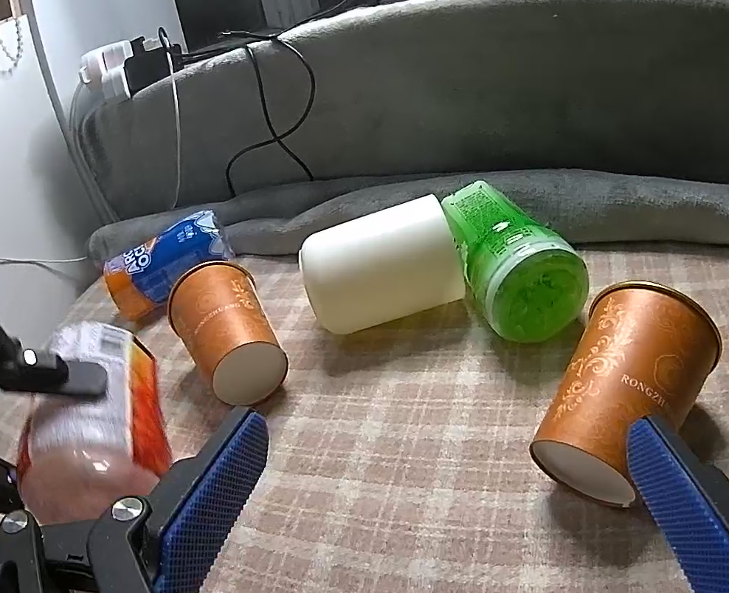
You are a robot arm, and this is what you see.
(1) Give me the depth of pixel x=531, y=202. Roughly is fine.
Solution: 32 centimetres.
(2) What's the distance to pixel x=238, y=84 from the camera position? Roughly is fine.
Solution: 38 centimetres.
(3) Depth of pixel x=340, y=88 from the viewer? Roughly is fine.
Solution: 36 centimetres.
